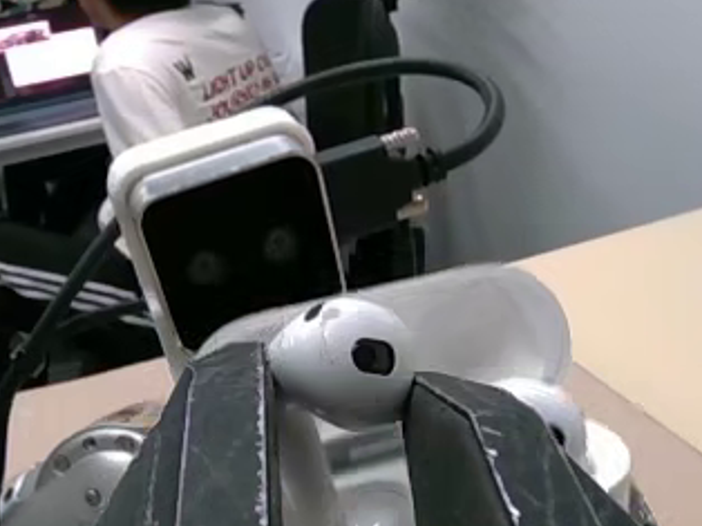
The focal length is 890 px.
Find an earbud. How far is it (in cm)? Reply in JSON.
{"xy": [336, 357], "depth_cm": 9.6}
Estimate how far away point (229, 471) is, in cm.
7.0
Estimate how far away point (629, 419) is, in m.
0.531
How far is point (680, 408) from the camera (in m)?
0.533
